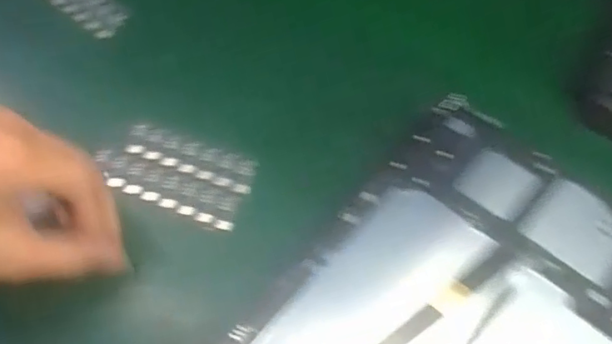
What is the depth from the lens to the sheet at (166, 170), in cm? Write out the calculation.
Opposite edges: (98, 151), (243, 203)
Actual size across the view ≈ 9.3 cm
Size in pixels = √((243 − 98)² + (203 − 151)²) = 154 px
Focal length ≈ 570 px
Depth = focal length × actual size / size in pixels = 570 × 9.3 / 154 = 34.4 cm
